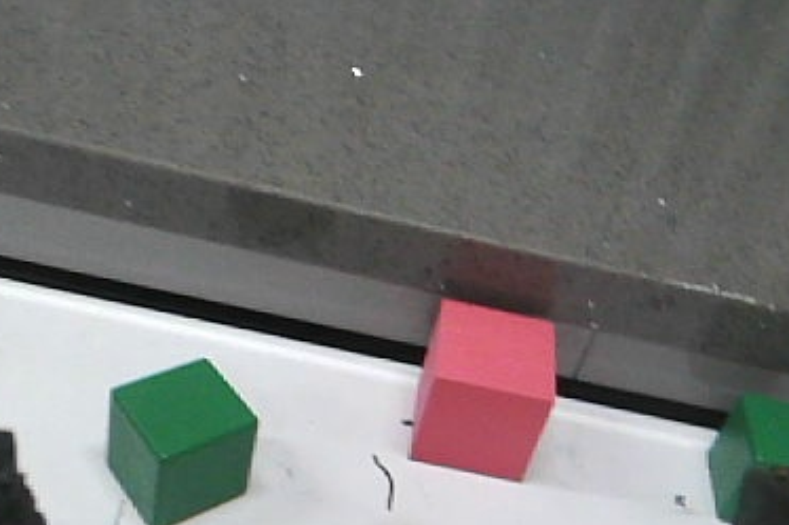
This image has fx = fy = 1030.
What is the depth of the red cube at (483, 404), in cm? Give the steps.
Real span ~ 8.1 cm
Edges: (470, 471), (503, 312)
Apparent span = sqrt((503 - 470)**2 + (471 - 312)**2) = 162 px
Depth = focal length * real span / apparent span = 1030 * 8.1 / 162 = 51.5 cm
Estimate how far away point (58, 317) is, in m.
0.55
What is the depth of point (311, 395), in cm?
53.9
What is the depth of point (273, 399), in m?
0.53
